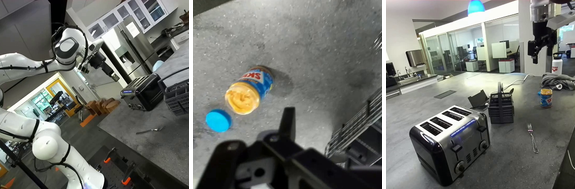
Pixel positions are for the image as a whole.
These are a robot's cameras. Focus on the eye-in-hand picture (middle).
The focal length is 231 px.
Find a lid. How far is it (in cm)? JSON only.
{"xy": [218, 120], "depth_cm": 66.6}
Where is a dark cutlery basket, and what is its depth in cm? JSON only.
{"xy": [377, 127], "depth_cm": 50.8}
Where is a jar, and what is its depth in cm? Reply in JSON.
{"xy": [253, 86], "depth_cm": 49.9}
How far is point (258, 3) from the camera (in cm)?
51.7
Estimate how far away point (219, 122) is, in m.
0.668
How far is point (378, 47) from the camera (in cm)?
52.0
